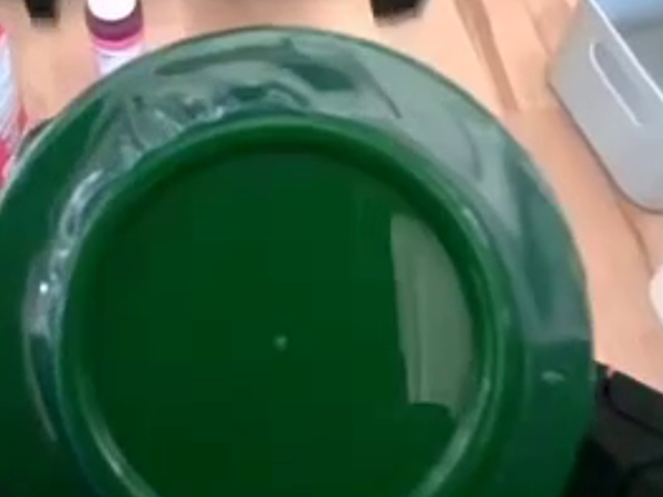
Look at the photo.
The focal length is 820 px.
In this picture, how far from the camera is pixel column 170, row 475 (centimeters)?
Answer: 6.0 centimeters
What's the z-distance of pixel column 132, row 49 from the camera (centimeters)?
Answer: 46.8 centimeters
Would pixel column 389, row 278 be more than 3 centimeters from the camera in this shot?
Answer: yes
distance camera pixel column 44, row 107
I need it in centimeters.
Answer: 50.5 centimeters
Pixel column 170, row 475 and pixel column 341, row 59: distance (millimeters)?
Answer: 34 millimeters
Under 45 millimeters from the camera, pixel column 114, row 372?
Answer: no
